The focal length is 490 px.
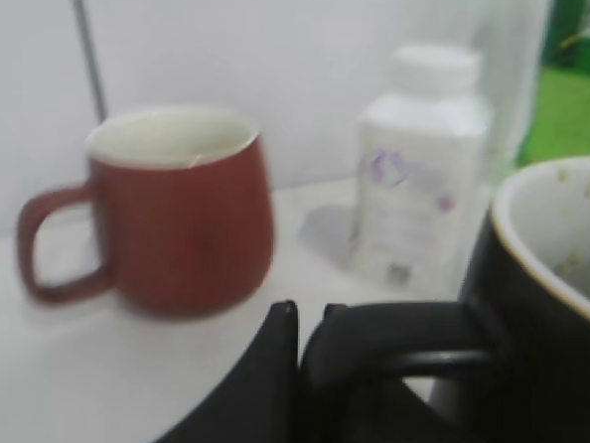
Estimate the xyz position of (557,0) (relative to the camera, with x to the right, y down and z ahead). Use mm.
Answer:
(164, -138, 302)

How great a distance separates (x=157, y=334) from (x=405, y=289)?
4.93 inches

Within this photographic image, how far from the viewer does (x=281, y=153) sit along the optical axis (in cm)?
35.4

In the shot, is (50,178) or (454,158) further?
(50,178)

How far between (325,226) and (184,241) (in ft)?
0.403

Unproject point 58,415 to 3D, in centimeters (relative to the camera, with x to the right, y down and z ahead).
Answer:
(-9.0, 7.4, 19.0)

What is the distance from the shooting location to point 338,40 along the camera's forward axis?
1.084 feet

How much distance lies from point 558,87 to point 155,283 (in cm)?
27.4

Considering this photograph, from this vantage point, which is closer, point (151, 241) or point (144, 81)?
point (151, 241)

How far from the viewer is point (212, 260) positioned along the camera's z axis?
0.727ft

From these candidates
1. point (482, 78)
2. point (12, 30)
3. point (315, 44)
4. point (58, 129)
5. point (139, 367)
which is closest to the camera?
point (139, 367)

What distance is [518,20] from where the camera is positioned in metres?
0.376

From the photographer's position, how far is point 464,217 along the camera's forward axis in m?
0.234

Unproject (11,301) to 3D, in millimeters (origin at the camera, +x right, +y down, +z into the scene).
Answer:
(-142, 40, 250)

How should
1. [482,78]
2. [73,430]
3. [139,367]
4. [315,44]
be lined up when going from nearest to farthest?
[73,430]
[139,367]
[315,44]
[482,78]

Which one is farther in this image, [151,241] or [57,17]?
[57,17]

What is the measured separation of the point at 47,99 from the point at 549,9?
0.315 metres

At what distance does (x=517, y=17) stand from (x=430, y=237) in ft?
0.786

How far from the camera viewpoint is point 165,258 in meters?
0.216

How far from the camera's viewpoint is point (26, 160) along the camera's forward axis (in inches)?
11.51

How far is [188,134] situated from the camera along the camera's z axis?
0.263m

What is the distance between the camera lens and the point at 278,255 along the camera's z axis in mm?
287

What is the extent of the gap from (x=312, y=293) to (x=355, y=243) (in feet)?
0.113
